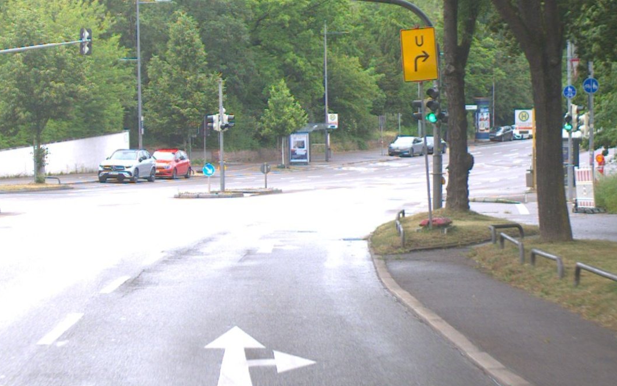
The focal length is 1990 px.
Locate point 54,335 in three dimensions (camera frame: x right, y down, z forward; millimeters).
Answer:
(-2217, 1236, 17330)

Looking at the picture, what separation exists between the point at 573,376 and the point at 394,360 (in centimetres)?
191

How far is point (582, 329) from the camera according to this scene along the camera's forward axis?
17.6m

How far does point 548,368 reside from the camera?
1444cm

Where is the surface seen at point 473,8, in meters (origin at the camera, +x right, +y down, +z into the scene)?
(3.29, -3.66, 39.84)

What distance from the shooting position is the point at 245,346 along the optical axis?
53.6ft

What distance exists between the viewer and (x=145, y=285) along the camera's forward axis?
24464 millimetres

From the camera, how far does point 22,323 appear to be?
1854 centimetres

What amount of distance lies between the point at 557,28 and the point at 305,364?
1420cm

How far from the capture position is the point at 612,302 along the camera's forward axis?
62.1ft

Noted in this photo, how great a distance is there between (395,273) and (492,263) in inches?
74.4

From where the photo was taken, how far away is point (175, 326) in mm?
18187

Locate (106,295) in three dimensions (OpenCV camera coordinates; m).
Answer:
(-2.26, 1.14, 22.27)

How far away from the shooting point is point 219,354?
620 inches

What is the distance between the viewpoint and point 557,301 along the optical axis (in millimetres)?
20539
